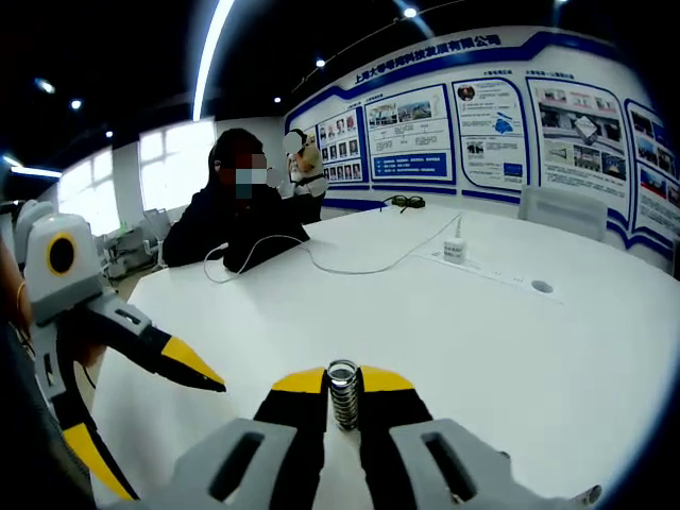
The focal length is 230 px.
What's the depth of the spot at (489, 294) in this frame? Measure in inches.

The camera is 10.1 in from the spot at (489, 294).

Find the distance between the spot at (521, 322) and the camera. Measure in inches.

7.6 in or so.

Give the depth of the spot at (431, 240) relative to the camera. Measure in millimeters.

Looks like 486 mm.

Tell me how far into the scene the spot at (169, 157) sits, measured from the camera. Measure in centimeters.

Close to 290.6 cm.

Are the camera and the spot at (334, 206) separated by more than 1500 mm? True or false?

True.

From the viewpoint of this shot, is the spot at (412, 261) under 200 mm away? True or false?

False.

